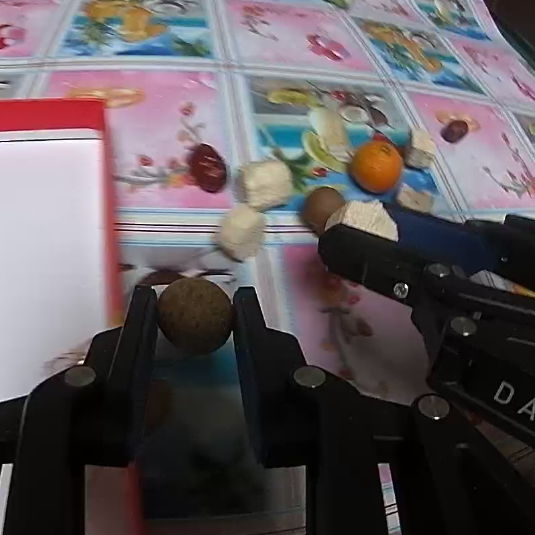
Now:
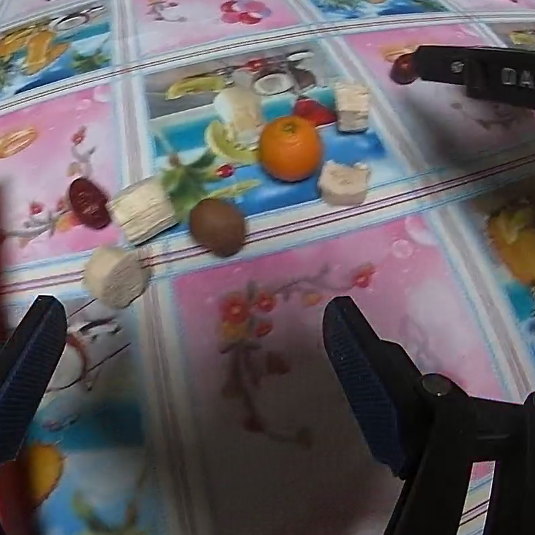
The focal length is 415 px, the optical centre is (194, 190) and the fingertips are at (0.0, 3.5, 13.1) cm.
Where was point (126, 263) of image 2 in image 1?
[258, 223]
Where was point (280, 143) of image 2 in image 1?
[376, 160]
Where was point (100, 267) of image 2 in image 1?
[242, 220]
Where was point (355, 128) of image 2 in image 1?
[419, 165]
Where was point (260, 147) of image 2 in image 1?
[352, 160]
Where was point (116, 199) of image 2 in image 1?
[249, 169]
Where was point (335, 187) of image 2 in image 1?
[410, 204]
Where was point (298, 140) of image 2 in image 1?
[390, 161]
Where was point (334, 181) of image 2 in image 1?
[409, 199]
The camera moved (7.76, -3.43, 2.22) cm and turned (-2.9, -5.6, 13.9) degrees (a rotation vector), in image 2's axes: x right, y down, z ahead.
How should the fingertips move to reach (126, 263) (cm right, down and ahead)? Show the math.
Same point in image 1: (258, 223)
Lens distortion: small
Corrected for the turn = (258, 223) rotated by (2.9, 5.6, -13.9) degrees = (303, 181)
Shift in x = 303 − 126 = 177 px
Pixels from centre = 303 − 194 = 109 px
Depth = (focal length × move right − pixels from centre × move ahead) ÷ shift = (415 × 7.76 − 109 × 2.22) ÷ 177 = (3220.4 − 241.98) ÷ 177 = 2978.42 ÷ 177 = 16.8 cm
Right of the camera = (x − centre x) × depth ÷ focal length = (126 − 194) × 16.8 ÷ 415 = -2.8 cm
Down from the camera = (y − centre y) × depth ÷ focal length = (263 − 190) × 16.8 ÷ 415 = 3.0 cm
From the fingertips = (right, down, depth) − fingertips = (-2.8, 3.0, 16.8) − (0.0, 3.5, 13.1) = (-2.8, -0.5, 3.7) cm
Between the fingers? no
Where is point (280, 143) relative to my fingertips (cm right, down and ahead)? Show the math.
Same point in image 1: (376, 160)
Lens distortion: too large to triangulate
Estimated depth ≈ 18.6 cm
Right of the camera = (x − centre x) × depth ÷ focal length = (280 − 194) × 18.6 ÷ 415 = 3.9 cm
Down from the camera = (y − centre y) × depth ÷ focal length = (143 − 190) × 18.6 ÷ 415 = -2.1 cm
From the fingertips = (right, down, depth) − fingertips = (3.9, -2.1, 18.6) − (0.0, 3.5, 13.1) = (3.9, -5.6, 5.5) cm
Between the fingers? no
